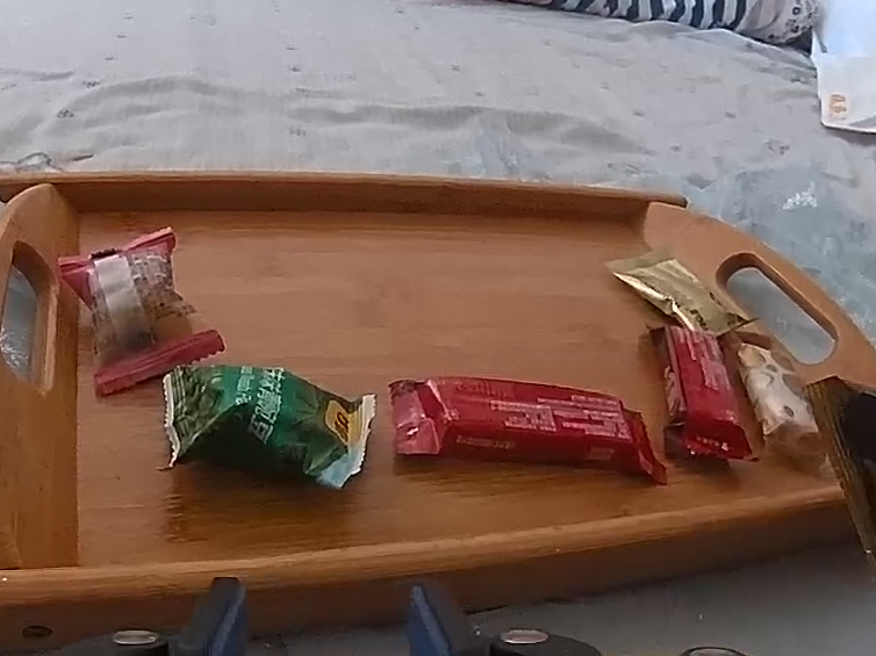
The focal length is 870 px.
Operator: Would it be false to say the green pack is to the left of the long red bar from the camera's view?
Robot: No.
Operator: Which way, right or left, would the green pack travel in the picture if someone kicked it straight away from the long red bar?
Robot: Left.
